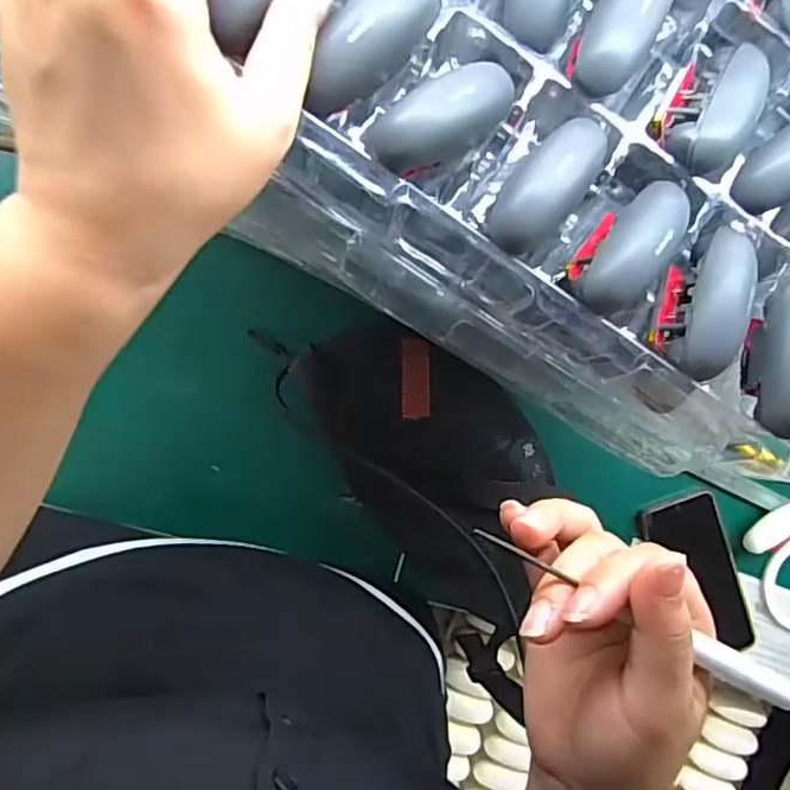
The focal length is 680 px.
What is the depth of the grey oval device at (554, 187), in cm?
26.2
